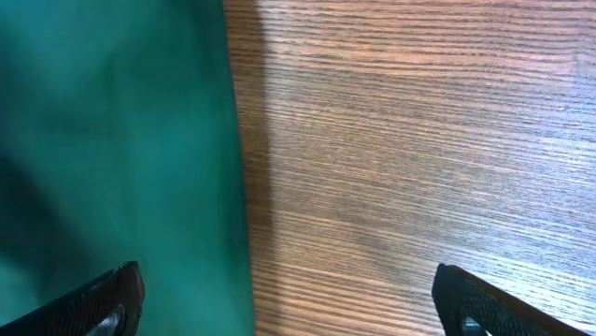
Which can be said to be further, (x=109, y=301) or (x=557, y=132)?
(x=557, y=132)

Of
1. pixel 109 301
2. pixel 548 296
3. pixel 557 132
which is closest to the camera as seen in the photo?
pixel 109 301

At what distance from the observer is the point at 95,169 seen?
0.175 m

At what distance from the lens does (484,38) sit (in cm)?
14.0

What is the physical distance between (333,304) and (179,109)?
0.495 feet

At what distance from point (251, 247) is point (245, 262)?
0.010 meters

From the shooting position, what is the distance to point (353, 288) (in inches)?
7.38

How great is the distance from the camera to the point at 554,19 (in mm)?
133

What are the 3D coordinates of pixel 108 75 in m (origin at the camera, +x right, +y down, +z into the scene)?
(-0.104, -0.051, 0.164)

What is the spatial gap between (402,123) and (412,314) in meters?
0.116

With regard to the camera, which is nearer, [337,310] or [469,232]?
[469,232]

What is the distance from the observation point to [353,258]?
0.599 feet

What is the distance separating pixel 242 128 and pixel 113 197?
0.086 m

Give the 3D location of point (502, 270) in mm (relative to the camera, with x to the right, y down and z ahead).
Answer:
(112, 56, 166)

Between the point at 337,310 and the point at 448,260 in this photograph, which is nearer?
the point at 448,260

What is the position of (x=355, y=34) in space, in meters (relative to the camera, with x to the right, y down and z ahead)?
(0.029, -0.067, 0.151)

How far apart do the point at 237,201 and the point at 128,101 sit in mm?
83

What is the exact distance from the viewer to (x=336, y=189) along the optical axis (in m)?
0.173

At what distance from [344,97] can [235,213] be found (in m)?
0.091

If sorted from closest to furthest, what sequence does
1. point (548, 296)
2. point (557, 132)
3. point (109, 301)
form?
point (109, 301), point (557, 132), point (548, 296)

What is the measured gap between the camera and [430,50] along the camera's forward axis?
14.6 centimetres

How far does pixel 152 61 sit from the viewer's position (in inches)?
6.36

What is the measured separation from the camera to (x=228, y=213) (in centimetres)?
17.9
